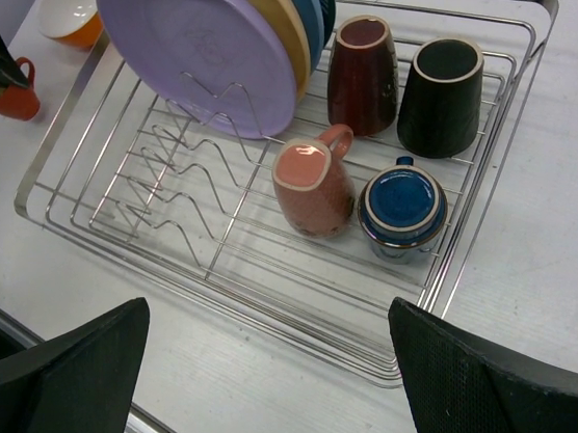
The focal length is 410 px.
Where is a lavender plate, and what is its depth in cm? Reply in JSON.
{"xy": [193, 52], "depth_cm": 38.2}
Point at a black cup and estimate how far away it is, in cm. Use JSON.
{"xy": [440, 93], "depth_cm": 30.5}
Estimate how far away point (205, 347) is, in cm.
41.7
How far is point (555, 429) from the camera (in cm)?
6.1
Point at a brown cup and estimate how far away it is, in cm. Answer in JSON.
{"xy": [363, 73], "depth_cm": 33.0}
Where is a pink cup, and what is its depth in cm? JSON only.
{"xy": [311, 187], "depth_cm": 30.0}
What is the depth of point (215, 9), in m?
0.321
